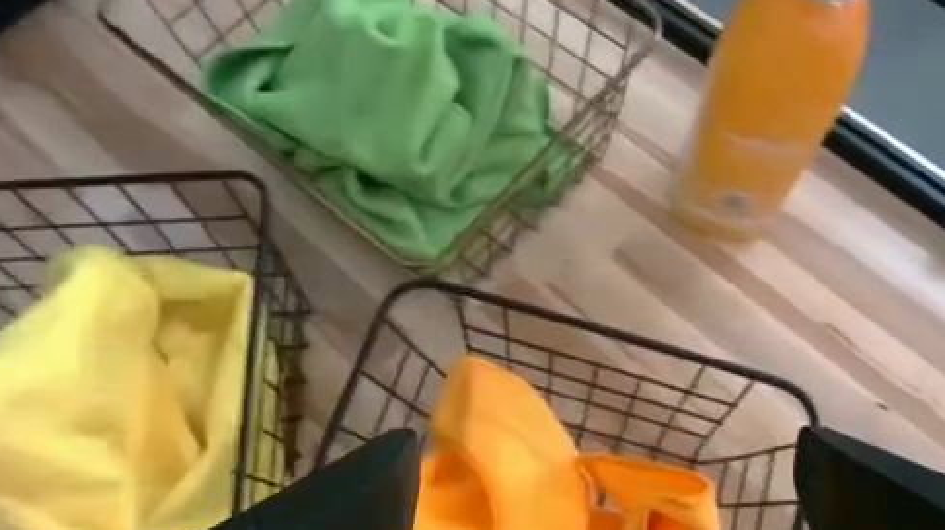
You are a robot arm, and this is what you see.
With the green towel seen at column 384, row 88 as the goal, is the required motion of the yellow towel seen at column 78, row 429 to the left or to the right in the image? right
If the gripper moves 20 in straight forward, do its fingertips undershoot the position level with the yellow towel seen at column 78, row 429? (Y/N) N.
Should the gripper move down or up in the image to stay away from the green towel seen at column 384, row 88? down
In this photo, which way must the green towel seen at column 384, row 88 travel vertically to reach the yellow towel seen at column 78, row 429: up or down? down
